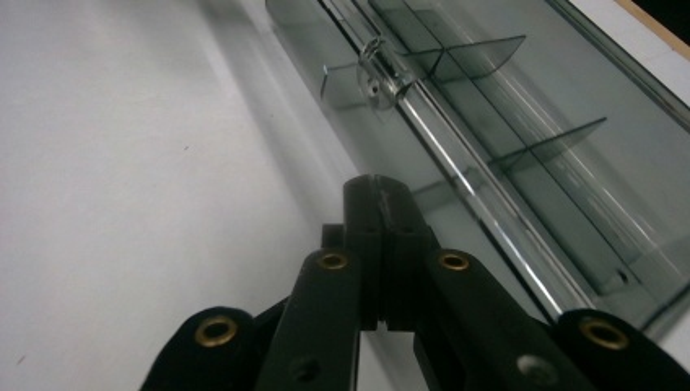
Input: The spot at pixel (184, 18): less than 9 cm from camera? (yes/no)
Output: No.
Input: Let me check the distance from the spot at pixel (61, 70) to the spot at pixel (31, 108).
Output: Looks like 2.1 cm.
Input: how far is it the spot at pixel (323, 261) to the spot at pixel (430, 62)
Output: Estimated: 13.0 cm.
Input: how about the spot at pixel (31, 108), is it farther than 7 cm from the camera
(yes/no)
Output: Yes.
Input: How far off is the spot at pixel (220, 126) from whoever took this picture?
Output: 14.2 cm or so.
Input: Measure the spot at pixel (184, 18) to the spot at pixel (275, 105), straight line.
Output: Just about 6.6 cm.
